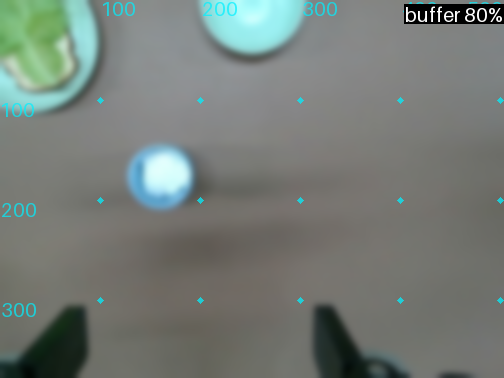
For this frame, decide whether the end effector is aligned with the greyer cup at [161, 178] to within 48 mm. nope
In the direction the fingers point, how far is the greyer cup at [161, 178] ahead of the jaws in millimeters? 371 mm
